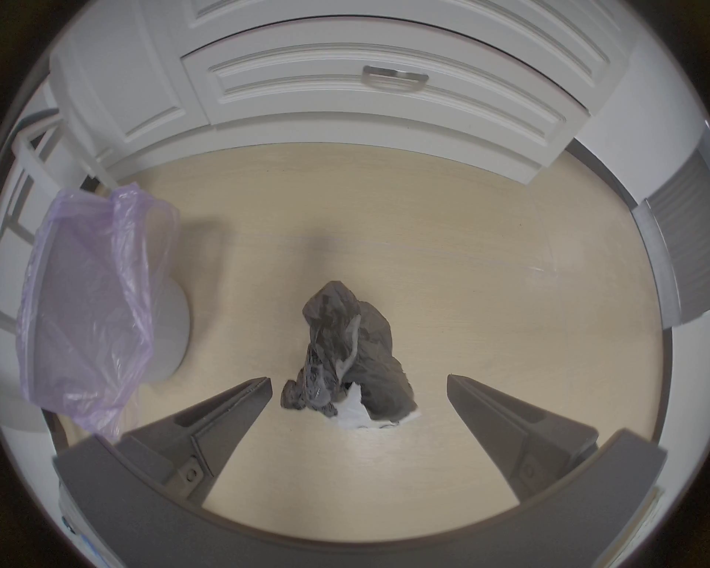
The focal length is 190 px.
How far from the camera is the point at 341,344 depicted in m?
0.106

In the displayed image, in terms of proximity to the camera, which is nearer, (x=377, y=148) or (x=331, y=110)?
(x=331, y=110)

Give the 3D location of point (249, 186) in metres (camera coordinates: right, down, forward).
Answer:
(-0.216, -0.200, 0.333)

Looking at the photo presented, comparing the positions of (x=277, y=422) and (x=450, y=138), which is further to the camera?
(x=450, y=138)

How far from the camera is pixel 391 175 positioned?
34.7 centimetres

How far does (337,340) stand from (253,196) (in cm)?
35.0

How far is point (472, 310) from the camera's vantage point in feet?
0.876

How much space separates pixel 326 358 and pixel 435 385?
7.64 inches

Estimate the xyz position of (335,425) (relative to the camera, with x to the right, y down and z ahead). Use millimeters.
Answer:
(-26, 182, 213)

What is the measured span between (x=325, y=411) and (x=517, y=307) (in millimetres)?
339

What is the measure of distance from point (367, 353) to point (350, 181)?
1.091 feet

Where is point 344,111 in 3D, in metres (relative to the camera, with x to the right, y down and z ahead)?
(-0.021, -0.334, 0.292)

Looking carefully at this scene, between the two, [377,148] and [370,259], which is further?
[377,148]

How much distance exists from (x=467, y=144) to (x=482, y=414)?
1.579 ft

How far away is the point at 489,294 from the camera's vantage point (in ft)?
0.906

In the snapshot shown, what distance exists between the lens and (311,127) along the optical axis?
13.22 inches

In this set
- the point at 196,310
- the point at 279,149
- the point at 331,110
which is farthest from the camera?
the point at 279,149

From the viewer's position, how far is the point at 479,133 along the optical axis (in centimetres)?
28.3

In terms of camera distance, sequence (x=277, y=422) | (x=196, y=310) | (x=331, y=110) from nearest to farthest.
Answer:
1. (x=277, y=422)
2. (x=196, y=310)
3. (x=331, y=110)

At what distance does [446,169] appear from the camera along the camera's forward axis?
362 mm

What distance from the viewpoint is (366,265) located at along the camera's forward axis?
284mm

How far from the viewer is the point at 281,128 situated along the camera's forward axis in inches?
13.19

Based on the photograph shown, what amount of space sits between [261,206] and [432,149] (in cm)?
38.2
